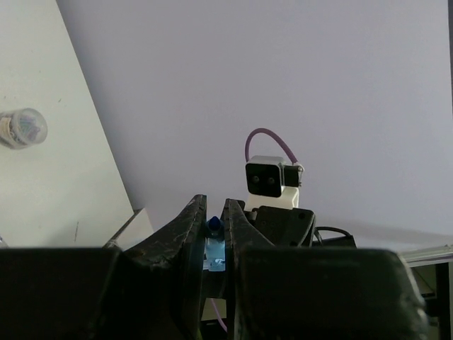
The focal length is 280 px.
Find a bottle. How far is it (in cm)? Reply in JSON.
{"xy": [24, 125], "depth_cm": 43.2}
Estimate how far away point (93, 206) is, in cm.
62.9
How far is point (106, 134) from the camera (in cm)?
78.3
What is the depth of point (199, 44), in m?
0.688
